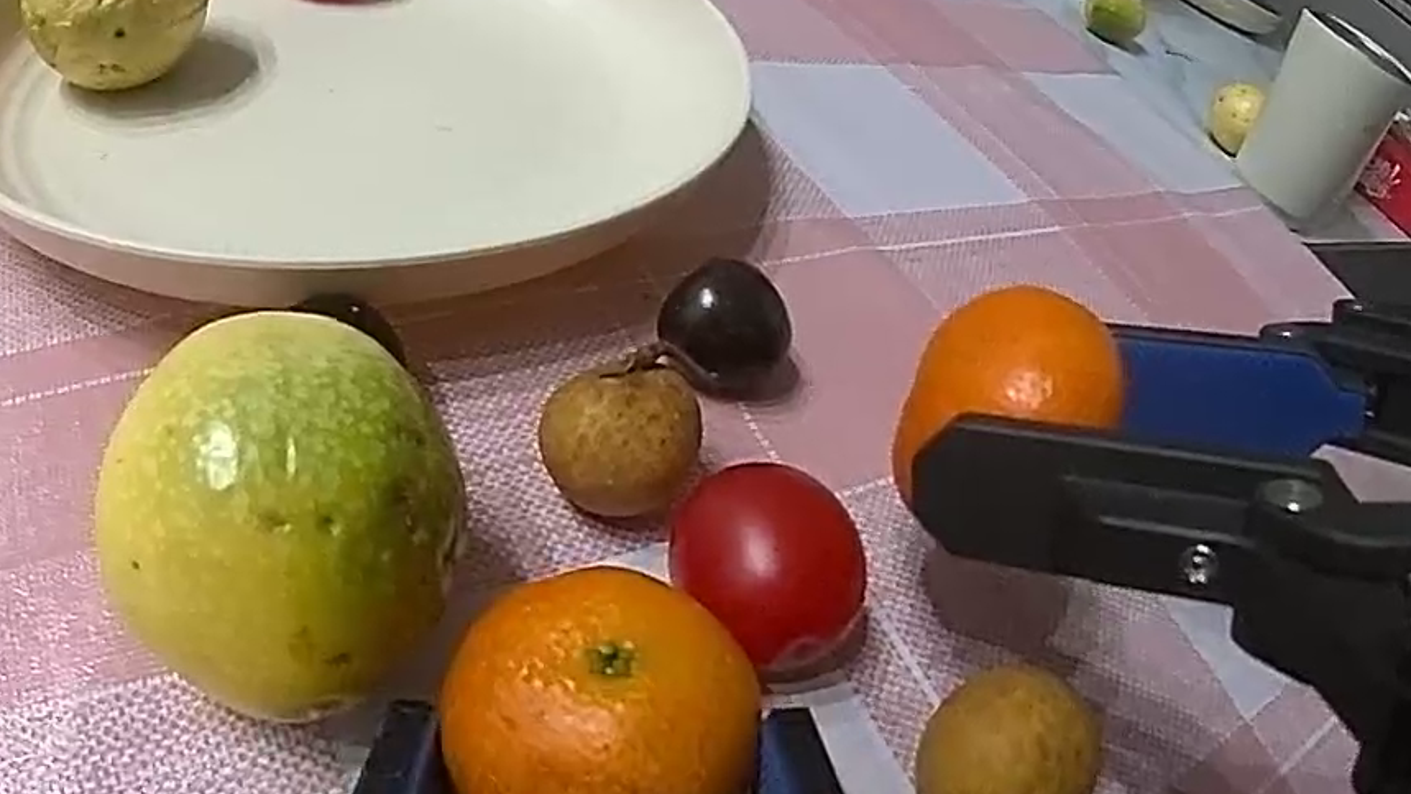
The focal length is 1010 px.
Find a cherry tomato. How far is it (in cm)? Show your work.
Location: (767, 563)
Endpoints: (699, 480), (853, 648)
Size in pixels = √((853 - 699)² + (648 - 480)²) = 228 px
Physical size ≈ 3.3 cm
Distance from the camera = focal length · physical size / size in pixels = 1010 · 3.3 / 228 = 14.6 cm
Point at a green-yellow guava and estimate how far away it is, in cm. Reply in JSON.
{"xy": [278, 518], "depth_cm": 10.7}
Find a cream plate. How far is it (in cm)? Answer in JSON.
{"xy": [464, 132], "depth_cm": 22.6}
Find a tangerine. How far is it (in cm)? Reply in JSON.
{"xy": [603, 732], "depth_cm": 10.8}
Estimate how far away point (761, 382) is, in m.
0.192
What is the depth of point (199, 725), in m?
0.129
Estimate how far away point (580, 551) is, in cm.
16.0
